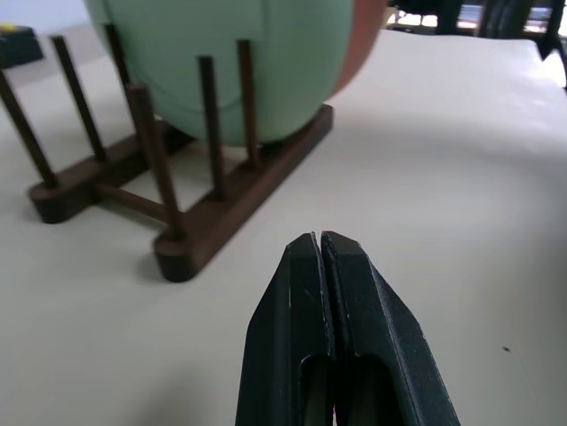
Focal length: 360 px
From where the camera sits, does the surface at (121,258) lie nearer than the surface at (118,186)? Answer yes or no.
Yes.
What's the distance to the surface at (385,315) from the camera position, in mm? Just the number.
65
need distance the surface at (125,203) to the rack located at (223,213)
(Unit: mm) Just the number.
72
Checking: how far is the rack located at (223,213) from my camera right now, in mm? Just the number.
206
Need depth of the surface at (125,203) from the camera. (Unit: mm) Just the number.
230
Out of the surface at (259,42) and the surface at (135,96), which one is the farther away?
surface at (259,42)
